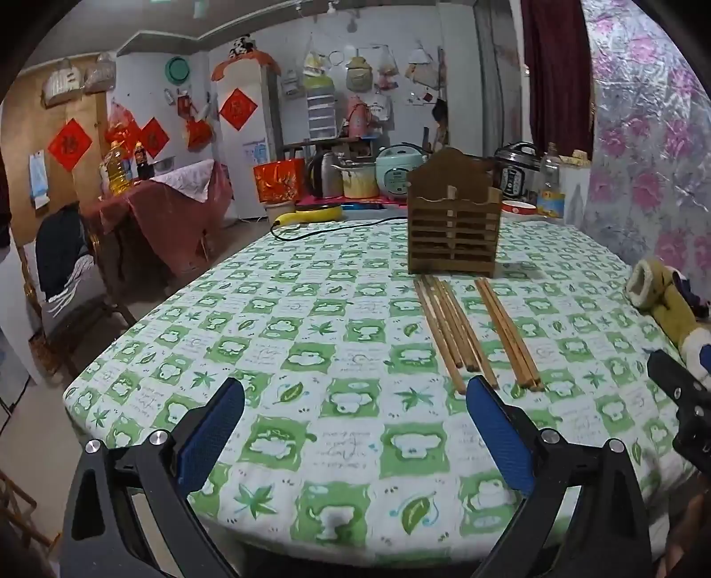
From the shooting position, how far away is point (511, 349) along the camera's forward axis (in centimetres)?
20.9

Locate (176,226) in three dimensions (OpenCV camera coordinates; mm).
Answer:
(-1150, -482, 1415)

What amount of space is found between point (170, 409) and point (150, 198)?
1589 mm

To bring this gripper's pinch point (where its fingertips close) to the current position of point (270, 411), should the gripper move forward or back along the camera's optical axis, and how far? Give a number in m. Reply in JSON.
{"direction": "forward", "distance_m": 0.057}

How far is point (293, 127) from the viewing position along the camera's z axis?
1.928 metres

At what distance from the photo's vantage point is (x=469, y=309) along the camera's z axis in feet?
0.882

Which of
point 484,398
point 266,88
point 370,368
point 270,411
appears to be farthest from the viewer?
point 266,88

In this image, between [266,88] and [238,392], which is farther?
[266,88]

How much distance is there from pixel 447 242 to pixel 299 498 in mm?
307

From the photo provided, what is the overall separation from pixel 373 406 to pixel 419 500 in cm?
7.8

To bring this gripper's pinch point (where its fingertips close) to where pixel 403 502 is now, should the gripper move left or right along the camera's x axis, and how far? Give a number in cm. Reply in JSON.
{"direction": "right", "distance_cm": 2.6}

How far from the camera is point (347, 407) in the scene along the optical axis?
186 millimetres

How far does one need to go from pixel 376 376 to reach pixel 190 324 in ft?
0.849

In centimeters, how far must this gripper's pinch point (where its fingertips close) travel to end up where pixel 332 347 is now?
12.0

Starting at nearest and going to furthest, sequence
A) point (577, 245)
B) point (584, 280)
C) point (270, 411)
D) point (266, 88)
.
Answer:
point (270, 411), point (584, 280), point (577, 245), point (266, 88)

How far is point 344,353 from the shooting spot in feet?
0.785

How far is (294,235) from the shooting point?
22.20 inches

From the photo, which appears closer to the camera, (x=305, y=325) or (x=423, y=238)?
(x=305, y=325)

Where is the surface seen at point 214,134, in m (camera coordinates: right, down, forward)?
(-1.348, -1.593, 1.962)

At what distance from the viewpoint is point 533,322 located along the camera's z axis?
23.4 centimetres

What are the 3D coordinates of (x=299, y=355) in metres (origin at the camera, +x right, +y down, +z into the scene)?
(-0.053, 0.048, 0.242)

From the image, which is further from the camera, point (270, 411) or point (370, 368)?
point (370, 368)

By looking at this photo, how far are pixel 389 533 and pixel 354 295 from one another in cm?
25.6

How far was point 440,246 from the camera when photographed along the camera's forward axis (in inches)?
12.84

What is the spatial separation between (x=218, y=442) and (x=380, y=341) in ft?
0.597

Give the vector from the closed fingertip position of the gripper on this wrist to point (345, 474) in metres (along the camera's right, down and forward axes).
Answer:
(-0.006, 0.067, 0.009)

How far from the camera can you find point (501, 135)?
2.726ft
